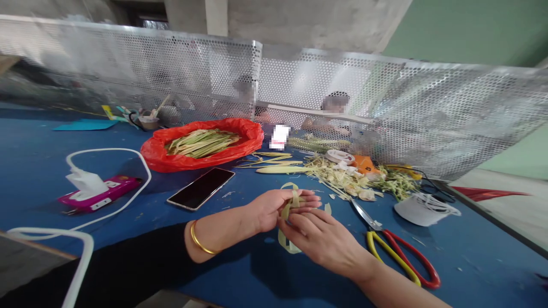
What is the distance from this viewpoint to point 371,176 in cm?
47.8

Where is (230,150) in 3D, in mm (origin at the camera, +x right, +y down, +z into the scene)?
(-130, -12, 421)

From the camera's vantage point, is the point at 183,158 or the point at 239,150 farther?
the point at 239,150

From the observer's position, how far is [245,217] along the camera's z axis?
0.658ft

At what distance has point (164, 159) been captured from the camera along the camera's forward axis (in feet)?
0.948

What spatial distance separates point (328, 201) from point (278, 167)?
0.204 metres

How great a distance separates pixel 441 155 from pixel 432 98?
30.8 cm

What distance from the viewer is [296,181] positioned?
0.444 metres

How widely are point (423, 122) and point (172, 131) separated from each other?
2.860ft

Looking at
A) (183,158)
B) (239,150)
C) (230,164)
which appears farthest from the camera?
(230,164)

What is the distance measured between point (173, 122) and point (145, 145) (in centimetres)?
60.6

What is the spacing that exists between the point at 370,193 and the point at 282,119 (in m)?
1.082

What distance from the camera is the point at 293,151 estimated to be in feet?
2.149

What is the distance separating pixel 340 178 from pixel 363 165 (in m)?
0.136

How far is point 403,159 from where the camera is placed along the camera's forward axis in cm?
57.3

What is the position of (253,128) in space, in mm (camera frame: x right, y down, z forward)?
(-67, -130, 501)

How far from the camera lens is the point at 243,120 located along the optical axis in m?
0.531

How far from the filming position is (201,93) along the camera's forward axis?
4.359ft

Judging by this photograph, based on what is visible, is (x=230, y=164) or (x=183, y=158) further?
(x=230, y=164)

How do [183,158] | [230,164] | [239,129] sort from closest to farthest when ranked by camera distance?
[183,158]
[230,164]
[239,129]

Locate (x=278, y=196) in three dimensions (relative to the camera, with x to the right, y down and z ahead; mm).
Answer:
(13, 100, 235)

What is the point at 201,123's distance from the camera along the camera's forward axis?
0.534 m
